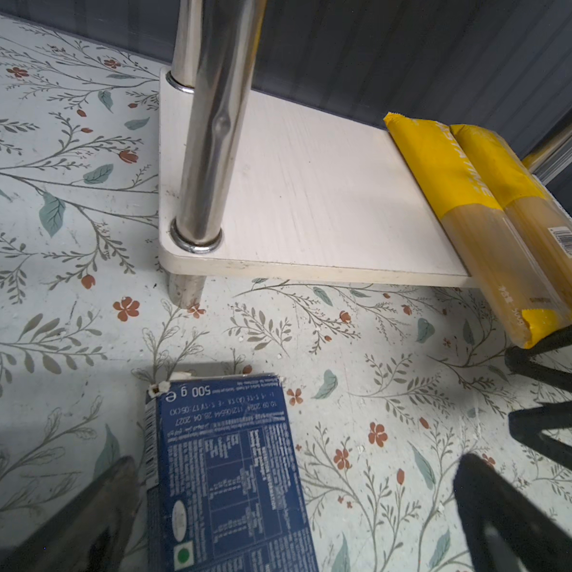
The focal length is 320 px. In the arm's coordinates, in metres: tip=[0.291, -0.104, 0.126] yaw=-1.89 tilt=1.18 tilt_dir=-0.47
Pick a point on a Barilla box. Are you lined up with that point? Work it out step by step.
Barilla box: pixel (227, 505)
Where the gripper would land if it went straight down: (235, 508)
Gap right in the picture ≈ -0.004 m
Gap up in the picture ≈ 0.001 m
Picture right, in the arm's axes = (cos(yaw), sin(yaw)) = (cos(-1.89), sin(-1.89)) = (-0.314, -0.949)
Picture up, in the arm's axes = (-sin(yaw), cos(yaw)) = (0.949, -0.314)
Move = gap right * picture right + gap up * picture up = -0.004 * (-0.314, -0.949) + 0.001 * (0.949, -0.314) = (0.002, 0.003) m
Target = tip + move = (0.291, -0.104) + (0.002, 0.003) = (0.293, -0.101) m
Length of the move = sqrt(0.002^2 + 0.003^2) = 0.004 m
Lined up (within 0.02 m)? 0.004 < 0.02, so yes
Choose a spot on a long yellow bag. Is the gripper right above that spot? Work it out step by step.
Long yellow bag: pixel (525, 303)
Where the gripper would land if it went straight down: (235, 508)
Gap right in the picture ≈ 0.194 m
Gap up in the picture ≈ 0.125 m
Picture right, in the arm's axes = (cos(yaw), sin(yaw)) = (cos(-1.89), sin(-1.89)) = (-0.314, -0.949)
Picture up, in the arm's axes = (-sin(yaw), cos(yaw)) = (0.949, -0.314)
Move = gap right * picture right + gap up * picture up = 0.194 * (-0.314, -0.949) + 0.125 * (0.949, -0.314) = (0.058, -0.223) m
Target = tip + move = (0.291, -0.104) + (0.058, -0.223) = (0.349, -0.327) m
Length of the move = sqrt(0.058^2 + (-0.223)^2) = 0.230 m
Lined up (within 0.02 m)? 0.230 >= 0.02, so no
